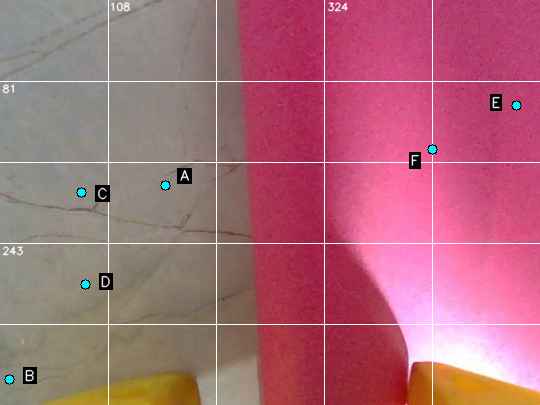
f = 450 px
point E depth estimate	88 mm
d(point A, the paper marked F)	50 mm
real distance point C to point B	37 mm
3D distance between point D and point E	89 mm
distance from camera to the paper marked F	84 mm
